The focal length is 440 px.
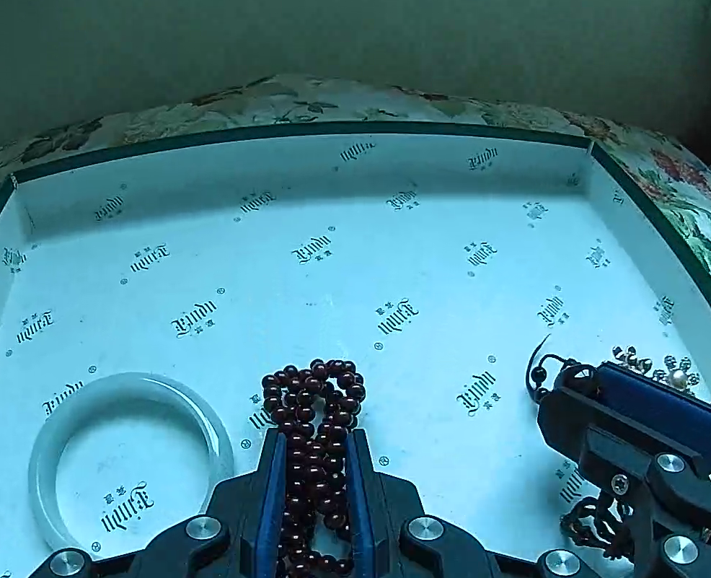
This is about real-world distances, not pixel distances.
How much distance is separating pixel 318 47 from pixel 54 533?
417 millimetres

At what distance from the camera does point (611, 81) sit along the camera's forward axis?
1.522 ft

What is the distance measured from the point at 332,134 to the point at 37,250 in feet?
0.515

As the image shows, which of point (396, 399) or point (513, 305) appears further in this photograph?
point (513, 305)

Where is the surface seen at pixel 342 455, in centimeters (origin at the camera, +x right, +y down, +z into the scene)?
(-0.3, 4.6, 11.7)

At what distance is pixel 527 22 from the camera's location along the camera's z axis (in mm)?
396

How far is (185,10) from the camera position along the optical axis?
0.313 m

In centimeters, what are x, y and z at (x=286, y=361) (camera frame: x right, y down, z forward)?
(-2.4, 2.5, 15.3)

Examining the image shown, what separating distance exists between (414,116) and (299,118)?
83 mm

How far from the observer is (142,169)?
7.50 inches

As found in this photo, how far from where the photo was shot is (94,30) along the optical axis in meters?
0.293

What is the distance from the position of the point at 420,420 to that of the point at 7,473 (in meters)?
0.146

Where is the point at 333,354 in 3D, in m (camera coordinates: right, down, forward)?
(-0.008, 0.023, 0.157)

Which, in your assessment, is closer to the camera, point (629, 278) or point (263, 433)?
point (263, 433)

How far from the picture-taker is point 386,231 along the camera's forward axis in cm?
20.5

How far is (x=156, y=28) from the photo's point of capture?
31.5 centimetres

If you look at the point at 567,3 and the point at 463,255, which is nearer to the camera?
the point at 463,255

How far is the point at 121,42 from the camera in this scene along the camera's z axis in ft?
1.021

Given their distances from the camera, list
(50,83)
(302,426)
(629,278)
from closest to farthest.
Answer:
1. (302,426)
2. (629,278)
3. (50,83)

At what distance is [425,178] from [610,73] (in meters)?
0.430

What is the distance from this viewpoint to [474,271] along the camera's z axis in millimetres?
193

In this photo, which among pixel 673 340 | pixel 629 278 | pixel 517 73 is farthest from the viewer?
pixel 517 73

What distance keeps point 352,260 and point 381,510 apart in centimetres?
12.1
